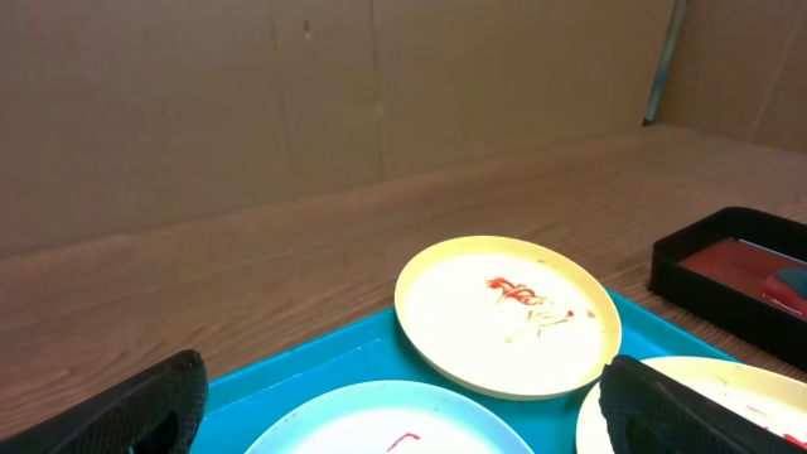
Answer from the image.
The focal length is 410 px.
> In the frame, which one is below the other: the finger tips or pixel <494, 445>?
pixel <494, 445>
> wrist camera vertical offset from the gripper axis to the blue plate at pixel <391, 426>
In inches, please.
6 inches down
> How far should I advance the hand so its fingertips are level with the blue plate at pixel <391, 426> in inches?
4 inches
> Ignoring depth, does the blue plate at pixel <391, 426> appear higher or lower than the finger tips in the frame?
lower
